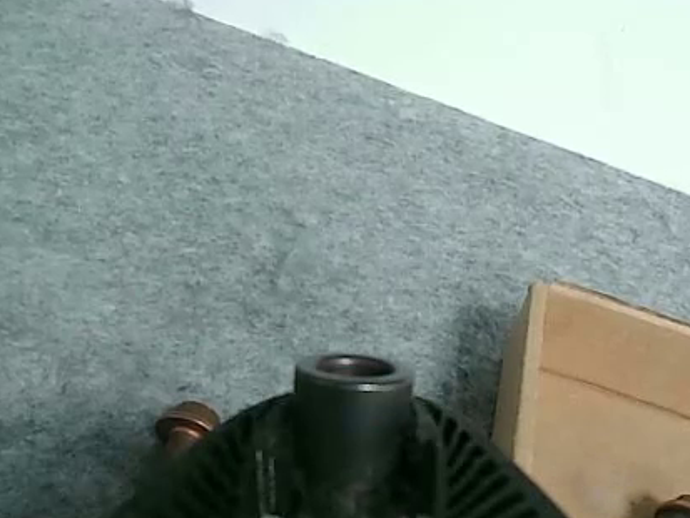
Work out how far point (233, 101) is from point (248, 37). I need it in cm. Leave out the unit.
8
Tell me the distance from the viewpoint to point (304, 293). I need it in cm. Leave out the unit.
30
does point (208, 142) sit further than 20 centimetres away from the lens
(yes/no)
yes
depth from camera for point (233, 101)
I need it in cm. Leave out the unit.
41
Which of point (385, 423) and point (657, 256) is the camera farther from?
point (657, 256)
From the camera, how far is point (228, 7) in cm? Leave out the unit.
47
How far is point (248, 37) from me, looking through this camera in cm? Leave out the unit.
47
